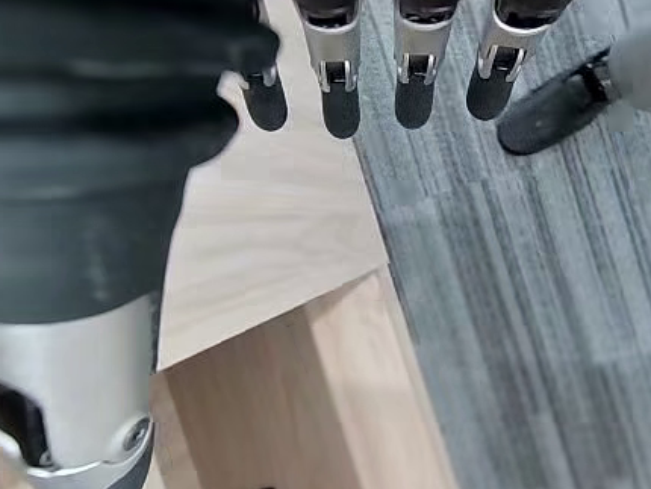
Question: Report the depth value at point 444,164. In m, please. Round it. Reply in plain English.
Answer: The z-distance from the camera to point 444,164 is 0.61 m.

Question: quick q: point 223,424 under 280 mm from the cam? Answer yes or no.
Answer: no

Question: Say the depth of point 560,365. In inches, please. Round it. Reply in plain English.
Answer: The z-distance from the camera to point 560,365 is 24 in.

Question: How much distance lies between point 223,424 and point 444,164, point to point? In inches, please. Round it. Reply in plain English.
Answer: From point 223,424 to point 444,164 it is 18 in.

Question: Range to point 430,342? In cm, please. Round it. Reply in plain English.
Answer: Relative to the camera, point 430,342 sits at a depth of 65 cm.

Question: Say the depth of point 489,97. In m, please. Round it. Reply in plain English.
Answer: Measured from the camera, point 489,97 is 0.16 m away.

